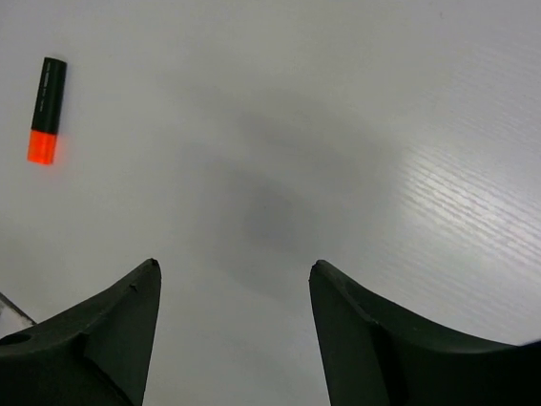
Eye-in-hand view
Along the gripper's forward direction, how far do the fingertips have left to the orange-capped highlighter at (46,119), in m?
I'd say 0.232 meters.

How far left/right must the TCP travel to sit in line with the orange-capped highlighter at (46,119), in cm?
From here, 18.9 centimeters to the left.

